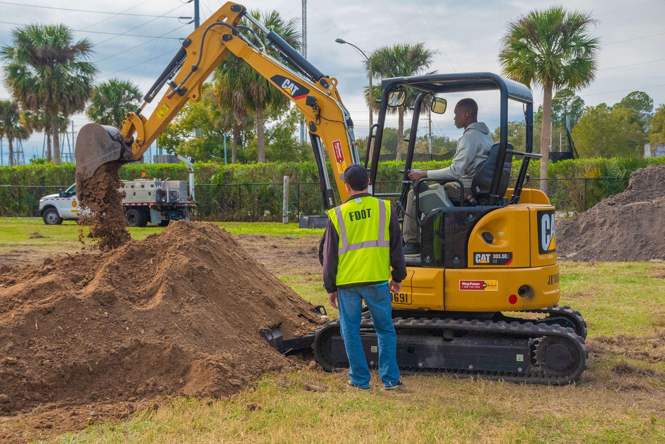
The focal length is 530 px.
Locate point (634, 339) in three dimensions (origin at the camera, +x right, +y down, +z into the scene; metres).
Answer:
(3.58, 1.39, 6.27)

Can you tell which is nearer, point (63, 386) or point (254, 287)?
point (63, 386)

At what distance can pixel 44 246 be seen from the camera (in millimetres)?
15133

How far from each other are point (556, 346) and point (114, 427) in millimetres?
3776

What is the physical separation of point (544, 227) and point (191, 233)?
4.12 meters

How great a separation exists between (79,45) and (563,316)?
35.6 m

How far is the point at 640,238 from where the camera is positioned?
1274cm

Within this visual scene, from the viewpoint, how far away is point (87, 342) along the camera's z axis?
475cm

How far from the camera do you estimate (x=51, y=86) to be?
32.5 metres

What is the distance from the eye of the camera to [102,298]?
5148mm

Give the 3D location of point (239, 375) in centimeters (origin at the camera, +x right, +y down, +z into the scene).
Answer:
(-83, 137, 472)

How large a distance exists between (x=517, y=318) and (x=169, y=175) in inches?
1000

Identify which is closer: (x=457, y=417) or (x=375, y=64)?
(x=457, y=417)

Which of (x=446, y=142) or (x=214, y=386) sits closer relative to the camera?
(x=214, y=386)

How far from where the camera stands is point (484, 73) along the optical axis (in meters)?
4.97

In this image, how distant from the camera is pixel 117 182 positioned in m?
7.39

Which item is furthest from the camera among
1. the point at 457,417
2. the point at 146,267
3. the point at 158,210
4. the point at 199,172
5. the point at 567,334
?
the point at 199,172

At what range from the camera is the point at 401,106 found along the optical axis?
17.5ft

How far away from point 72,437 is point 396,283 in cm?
276

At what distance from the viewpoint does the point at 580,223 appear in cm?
1422

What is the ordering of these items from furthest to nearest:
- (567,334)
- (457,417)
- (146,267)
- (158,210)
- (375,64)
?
(375,64)
(158,210)
(146,267)
(567,334)
(457,417)

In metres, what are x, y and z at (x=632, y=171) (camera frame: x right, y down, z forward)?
(10.83, -1.83, 19.08)

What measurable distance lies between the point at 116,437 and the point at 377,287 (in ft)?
7.51
